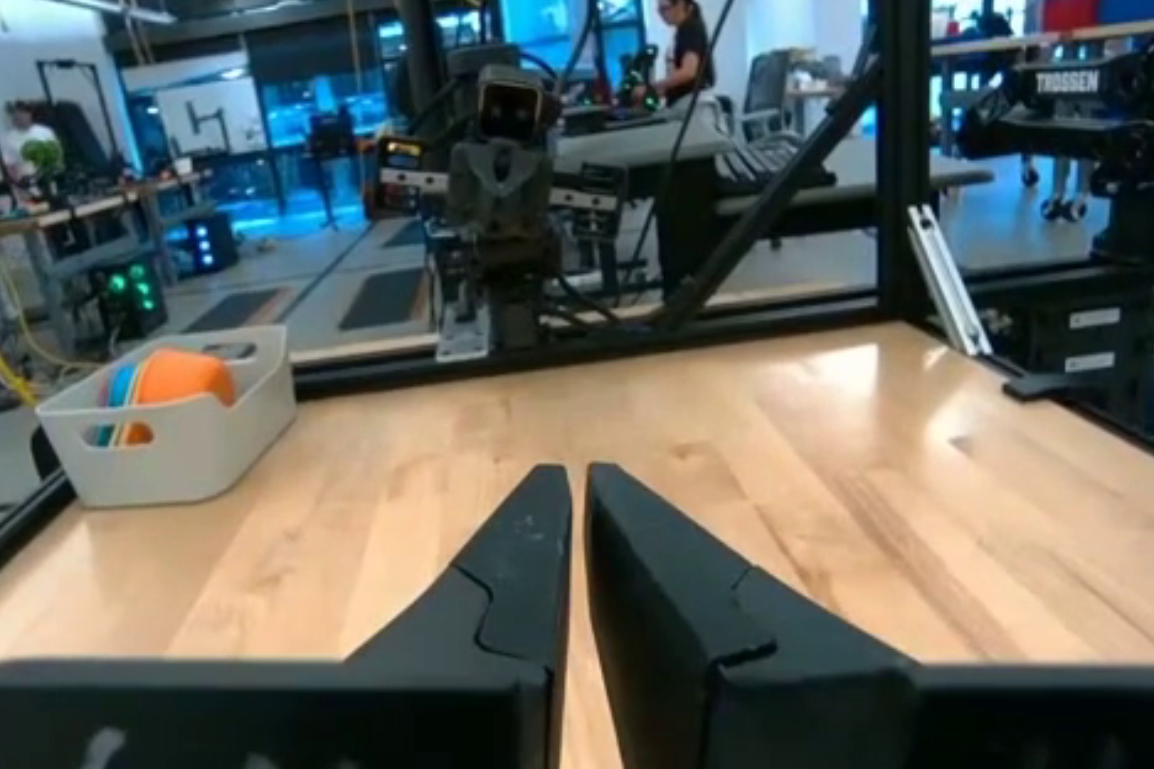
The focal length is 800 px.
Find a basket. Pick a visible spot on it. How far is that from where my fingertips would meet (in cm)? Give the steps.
Where the fingertips would meet: at (573, 515), depth ≈ 11.0 cm
Basket: at (166, 425), depth ≈ 57.4 cm
Ahead = object depth - fingertip depth = 57.4 - 11.0 = 46.4 cm
Right of the fingertips ≈ -25.0 cm
Down from the fingertips ≈ 1.7 cm
Distance = √(ahead² + right² + down²) = √(46.4² + (-25.0)² + 1.7²) = 52.7 cm
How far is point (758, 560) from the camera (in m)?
0.418
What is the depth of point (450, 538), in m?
0.487
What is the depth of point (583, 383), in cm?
70.7
